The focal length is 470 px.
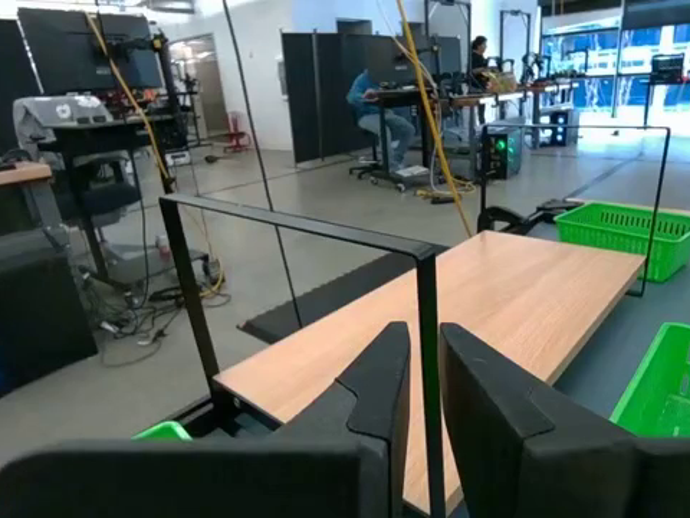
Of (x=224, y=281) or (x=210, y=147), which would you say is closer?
(x=224, y=281)

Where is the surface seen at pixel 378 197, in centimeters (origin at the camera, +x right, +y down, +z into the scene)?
(33.9, -59.5, 454.6)

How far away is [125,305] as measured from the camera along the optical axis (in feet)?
9.091

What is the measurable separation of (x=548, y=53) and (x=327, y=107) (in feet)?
8.271

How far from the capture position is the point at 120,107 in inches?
107.09

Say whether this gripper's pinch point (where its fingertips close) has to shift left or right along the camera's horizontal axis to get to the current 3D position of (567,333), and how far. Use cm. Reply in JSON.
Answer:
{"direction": "right", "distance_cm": 15.4}

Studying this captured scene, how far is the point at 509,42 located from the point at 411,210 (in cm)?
219.8

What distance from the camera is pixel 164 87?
107.60 inches

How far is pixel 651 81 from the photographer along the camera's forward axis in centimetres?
403.7

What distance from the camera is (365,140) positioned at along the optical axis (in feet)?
18.881

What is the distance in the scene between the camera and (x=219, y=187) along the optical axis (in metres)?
4.924

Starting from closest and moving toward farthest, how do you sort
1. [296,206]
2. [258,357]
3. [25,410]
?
[258,357], [25,410], [296,206]

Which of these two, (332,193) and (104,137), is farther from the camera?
(332,193)

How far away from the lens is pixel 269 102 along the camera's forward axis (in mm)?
5704

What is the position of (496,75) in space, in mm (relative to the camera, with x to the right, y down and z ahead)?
(1458, -1760, 4355)

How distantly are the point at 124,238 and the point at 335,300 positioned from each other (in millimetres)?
1756

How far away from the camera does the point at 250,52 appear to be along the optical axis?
5583 mm

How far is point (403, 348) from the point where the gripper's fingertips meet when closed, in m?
0.023

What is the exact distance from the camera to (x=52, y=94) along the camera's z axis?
2466mm

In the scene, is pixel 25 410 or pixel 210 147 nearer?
pixel 25 410

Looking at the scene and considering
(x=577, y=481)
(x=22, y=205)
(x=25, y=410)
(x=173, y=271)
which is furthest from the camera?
(x=173, y=271)

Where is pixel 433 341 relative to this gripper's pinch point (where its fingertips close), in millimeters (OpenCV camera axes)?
(15, 12, 73)

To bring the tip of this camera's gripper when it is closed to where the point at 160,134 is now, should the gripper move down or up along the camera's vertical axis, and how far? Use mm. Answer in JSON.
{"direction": "up", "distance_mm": 743}

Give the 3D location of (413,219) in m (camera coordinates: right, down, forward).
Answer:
(0.565, -0.323, 3.786)

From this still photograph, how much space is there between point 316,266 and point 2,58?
94.09 inches

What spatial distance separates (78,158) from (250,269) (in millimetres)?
1168

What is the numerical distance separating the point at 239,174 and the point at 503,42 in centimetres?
314.2
